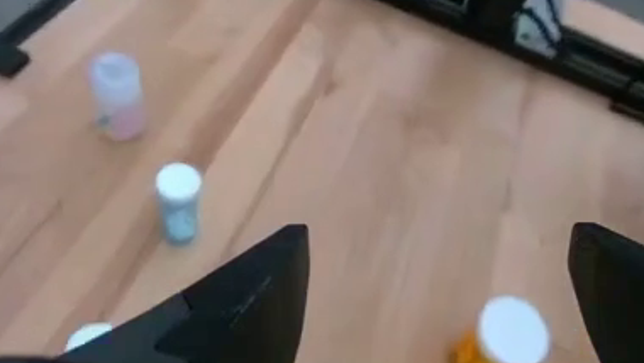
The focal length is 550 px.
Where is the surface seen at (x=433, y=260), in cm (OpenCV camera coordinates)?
(8.6, 6.0, 41.8)

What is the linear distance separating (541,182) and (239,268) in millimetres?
452

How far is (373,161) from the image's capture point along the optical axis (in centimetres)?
46.2

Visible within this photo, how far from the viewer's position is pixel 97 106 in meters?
0.438

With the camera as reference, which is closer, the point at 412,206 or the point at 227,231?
the point at 227,231

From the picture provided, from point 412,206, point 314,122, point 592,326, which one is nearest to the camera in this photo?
point 592,326

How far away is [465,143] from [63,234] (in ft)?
1.075

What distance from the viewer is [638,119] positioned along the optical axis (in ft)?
1.840

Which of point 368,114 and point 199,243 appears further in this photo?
point 368,114

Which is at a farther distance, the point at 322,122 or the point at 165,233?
the point at 322,122

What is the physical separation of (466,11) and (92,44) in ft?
1.208

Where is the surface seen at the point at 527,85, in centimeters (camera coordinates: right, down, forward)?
(22.0, -10.2, 55.8)

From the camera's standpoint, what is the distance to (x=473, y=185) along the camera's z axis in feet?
1.529

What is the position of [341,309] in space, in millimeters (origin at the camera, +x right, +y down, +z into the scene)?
(15, 88, 384)

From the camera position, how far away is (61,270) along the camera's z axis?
366 millimetres

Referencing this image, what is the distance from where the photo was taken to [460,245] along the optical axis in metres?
0.430

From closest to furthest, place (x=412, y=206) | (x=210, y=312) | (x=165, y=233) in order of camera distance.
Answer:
(x=210, y=312) → (x=165, y=233) → (x=412, y=206)

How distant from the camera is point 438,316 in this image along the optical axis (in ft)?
1.288

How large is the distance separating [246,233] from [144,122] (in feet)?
0.403

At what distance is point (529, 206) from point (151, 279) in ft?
1.013

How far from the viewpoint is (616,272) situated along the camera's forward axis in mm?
83

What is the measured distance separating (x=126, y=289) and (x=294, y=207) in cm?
12.6

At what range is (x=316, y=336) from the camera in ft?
1.215
